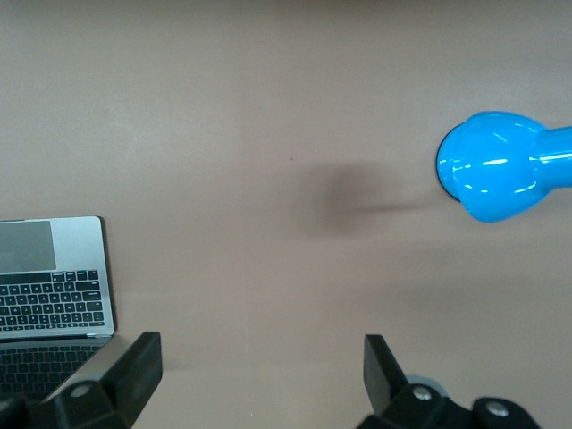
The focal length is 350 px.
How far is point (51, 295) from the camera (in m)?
0.589
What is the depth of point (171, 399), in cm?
62.3
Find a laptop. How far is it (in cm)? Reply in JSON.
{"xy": [56, 313], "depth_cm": 59.3}
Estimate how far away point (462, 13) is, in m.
0.546
